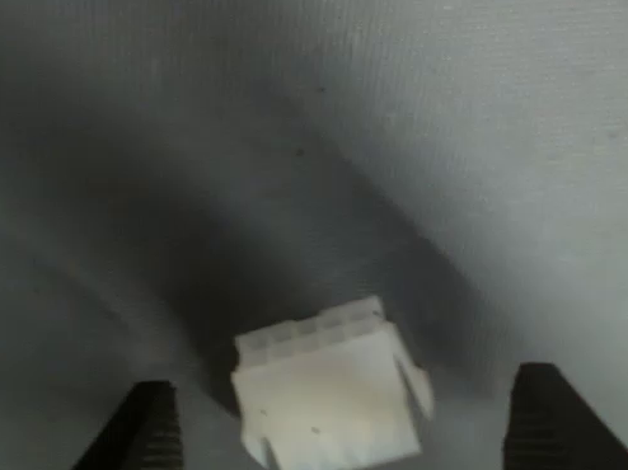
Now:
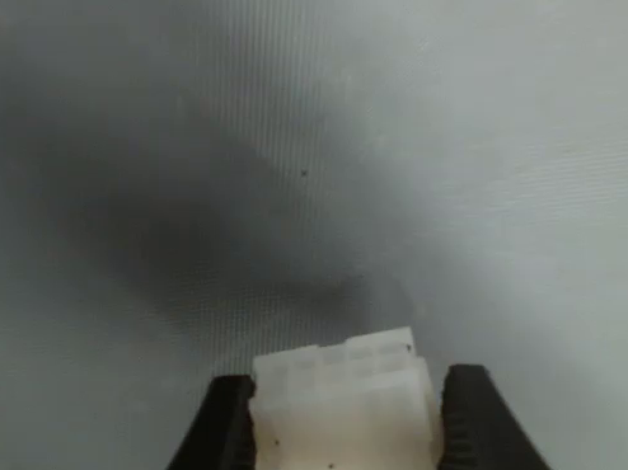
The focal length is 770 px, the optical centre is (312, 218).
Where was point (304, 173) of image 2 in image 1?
[300, 153]
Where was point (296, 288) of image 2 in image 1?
[288, 284]
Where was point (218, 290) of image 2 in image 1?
[197, 284]
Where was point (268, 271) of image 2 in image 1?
[256, 264]
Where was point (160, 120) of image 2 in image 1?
[130, 86]
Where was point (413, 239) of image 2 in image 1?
[425, 231]
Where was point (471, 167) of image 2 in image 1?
[496, 150]
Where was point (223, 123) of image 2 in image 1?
[204, 92]
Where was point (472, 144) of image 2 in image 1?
[499, 123]
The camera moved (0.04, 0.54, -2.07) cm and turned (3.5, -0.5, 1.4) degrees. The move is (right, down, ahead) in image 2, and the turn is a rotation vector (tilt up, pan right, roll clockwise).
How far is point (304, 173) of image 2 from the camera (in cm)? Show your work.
Same point in image 1: (300, 153)
Lens distortion: small
Corrected for the turn = (300, 153) rotated by (-3.5, 0.5, -1.4) degrees = (306, 200)
Shift in y = 200 - 173 = 27 px
Pixels from centre = 200 - 218 = -18 px
Depth = (focal length * move down - pixels from centre * move ahead) / shift = (770 * 0.54 - (-18) * (-2.07)) / 27 = (415.8 - 37.26) / 27 = 378.54 / 27 = 14.0 cm
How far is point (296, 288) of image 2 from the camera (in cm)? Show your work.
Same point in image 1: (288, 284)
Lens distortion: small
Corrected for the turn = (288, 284) rotated by (-3.5, 0.5, -1.4) degrees = (297, 332)
Shift in y = 332 - 288 = 44 px
Pixels from centre = 332 - 218 = 114 px
Depth = (focal length * move down - pixels from centre * move ahead) / shift = (770 * 0.54 - 114 * (-2.07)) / 44 = (415.8 - (-235.98)) / 44 = 651.78 / 44 = 14.8 cm
